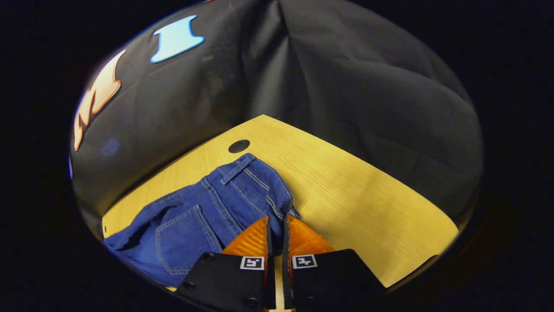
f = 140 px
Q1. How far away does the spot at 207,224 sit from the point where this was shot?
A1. 15.2 cm

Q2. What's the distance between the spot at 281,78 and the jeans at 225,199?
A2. 49.4 cm

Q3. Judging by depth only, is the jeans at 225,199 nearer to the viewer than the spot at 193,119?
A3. yep

